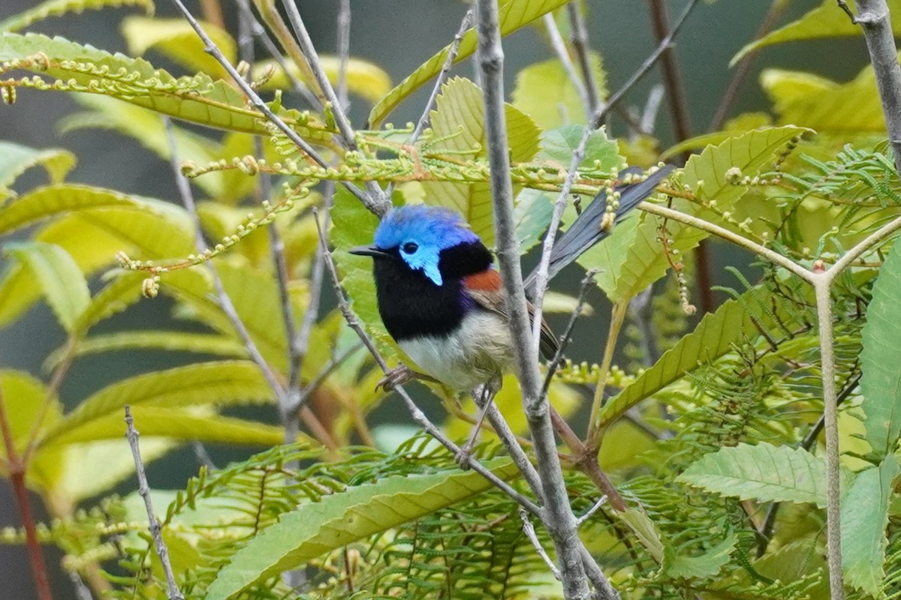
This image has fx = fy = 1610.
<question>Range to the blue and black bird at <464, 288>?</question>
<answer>about 48.1cm</answer>
